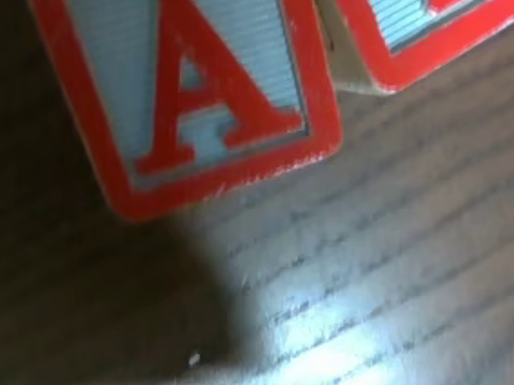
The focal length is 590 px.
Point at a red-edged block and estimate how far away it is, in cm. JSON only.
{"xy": [182, 28], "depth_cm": 6.5}
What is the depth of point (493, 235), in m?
0.120
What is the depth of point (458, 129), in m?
0.110
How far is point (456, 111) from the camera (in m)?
0.109
